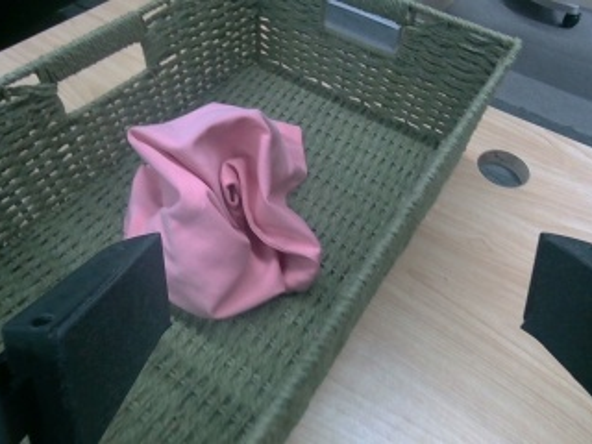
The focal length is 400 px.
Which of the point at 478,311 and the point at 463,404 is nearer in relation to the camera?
the point at 463,404

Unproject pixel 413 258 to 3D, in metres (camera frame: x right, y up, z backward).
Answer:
(0.094, -0.029, -0.319)

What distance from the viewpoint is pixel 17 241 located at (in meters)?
0.318

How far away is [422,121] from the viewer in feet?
1.278

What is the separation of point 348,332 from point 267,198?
0.099 m

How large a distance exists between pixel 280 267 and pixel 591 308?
0.221 m

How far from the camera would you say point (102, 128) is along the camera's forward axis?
33.5 cm

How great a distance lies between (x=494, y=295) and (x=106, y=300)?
0.981 feet

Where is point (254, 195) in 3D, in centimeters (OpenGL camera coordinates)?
(-2.7, 1.8, -26.7)

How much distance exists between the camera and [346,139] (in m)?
0.392

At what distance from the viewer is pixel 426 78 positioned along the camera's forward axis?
357 millimetres

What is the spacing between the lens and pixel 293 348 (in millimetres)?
273

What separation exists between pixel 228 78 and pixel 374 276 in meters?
0.318

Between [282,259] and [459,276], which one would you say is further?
[459,276]

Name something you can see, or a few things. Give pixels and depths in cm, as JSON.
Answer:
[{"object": "pink cloth", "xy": [221, 208], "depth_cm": 25.1}]

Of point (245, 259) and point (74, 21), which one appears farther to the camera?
point (74, 21)

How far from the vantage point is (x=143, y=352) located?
8.3cm

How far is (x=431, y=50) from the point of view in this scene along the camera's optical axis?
13.24 inches
